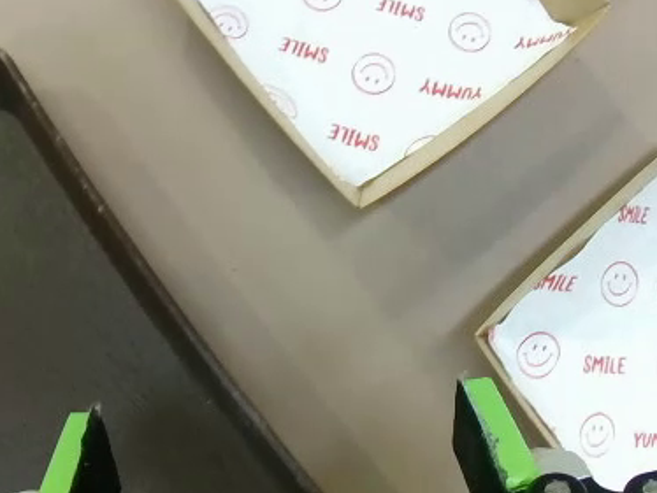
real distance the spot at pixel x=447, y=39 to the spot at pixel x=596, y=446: 0.176 m
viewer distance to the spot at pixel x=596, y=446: 0.233 m
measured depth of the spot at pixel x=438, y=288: 0.242 m
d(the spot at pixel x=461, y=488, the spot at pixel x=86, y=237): 0.180 m
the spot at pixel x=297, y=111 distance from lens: 0.247 m
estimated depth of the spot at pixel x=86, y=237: 0.246 m
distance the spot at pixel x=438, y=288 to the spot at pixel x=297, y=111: 0.089 m
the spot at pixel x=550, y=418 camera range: 0.235 m
